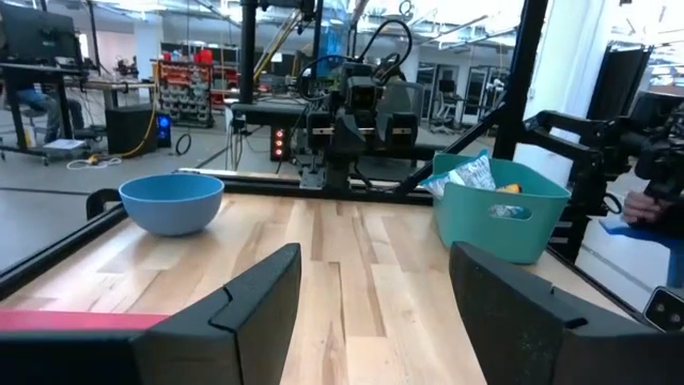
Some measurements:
What's the depth to the surface at (501, 50) (m)?
Answer: I'd estimate 4.21 m.
Estimate the camera's range to the surface at (21, 230). (in m)
Answer: About 2.09 m from the camera.
Give me the depth of the surface at (77, 167). (in m)
Answer: 3.26 m.
I'm trying to tell which is farther from the camera, the surface at (568, 78) or the surface at (441, 71).
Answer: My answer is the surface at (441, 71).
distance from the surface at (21, 230) to the surface at (77, 167) (m)?
Answer: I'd say 1.40 m.
Does the surface at (379, 259) lie farther from the camera than the surface at (36, 219)? Yes or no?
Answer: no
Say how far the surface at (501, 50) is from the surface at (441, 71). (in m)
Answer: Looks like 0.74 m.
